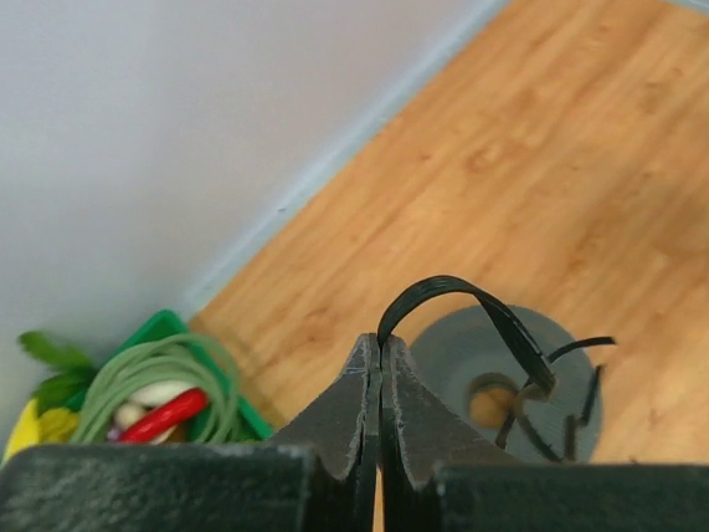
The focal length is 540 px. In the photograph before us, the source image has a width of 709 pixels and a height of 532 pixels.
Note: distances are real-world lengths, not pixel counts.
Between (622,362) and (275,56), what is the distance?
0.514 meters

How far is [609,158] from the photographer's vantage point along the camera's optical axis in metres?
0.656

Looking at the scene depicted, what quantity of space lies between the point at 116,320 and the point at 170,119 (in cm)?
26.1

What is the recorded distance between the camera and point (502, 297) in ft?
2.021

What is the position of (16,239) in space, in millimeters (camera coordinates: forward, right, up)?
(546, -332, 26)

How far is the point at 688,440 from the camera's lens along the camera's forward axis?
49.6cm

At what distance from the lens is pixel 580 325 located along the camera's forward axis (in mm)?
576

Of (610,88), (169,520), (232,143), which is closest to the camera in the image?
(169,520)

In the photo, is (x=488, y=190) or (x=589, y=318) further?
(x=488, y=190)

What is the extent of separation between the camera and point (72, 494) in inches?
1.25

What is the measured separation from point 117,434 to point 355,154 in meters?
0.469

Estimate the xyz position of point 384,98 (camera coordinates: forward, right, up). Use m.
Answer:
(0.789, 0.044, 0.243)

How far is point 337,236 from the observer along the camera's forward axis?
2.366 feet

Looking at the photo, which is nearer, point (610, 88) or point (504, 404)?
point (504, 404)

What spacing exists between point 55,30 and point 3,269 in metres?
0.239

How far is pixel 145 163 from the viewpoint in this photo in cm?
59.5

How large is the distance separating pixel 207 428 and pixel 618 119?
2.066 feet

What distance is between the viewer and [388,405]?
0.093 meters

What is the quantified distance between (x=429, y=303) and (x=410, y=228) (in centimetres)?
11.2

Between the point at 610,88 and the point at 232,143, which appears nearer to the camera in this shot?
the point at 232,143

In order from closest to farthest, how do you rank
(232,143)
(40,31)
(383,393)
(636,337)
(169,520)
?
(169,520) < (383,393) < (40,31) < (636,337) < (232,143)

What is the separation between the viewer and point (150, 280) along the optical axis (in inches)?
27.05

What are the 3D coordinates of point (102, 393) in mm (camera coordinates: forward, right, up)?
(604, -278, -141)
